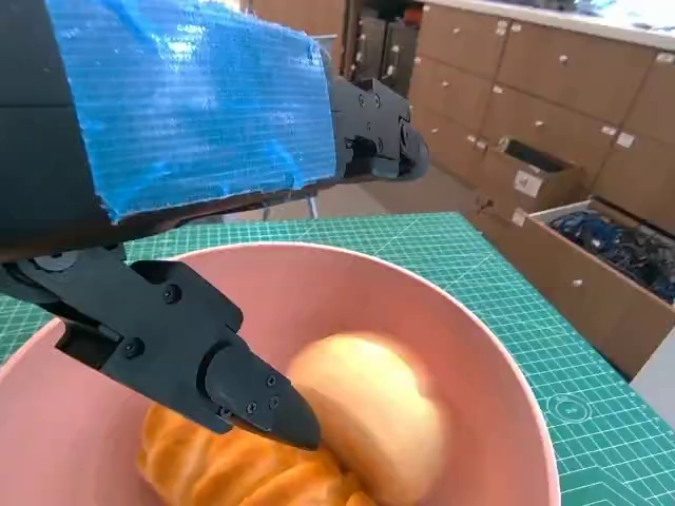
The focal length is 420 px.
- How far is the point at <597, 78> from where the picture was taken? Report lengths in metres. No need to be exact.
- roughly 1.5m
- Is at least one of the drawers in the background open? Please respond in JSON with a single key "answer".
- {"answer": "yes"}
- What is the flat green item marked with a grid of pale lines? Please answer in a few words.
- A cutting mat
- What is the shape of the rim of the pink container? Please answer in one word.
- Round
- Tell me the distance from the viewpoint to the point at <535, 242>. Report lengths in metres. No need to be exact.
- roughly 1.4m
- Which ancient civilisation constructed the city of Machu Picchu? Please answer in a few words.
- The Inca civilisation
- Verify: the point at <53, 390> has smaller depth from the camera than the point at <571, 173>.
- yes
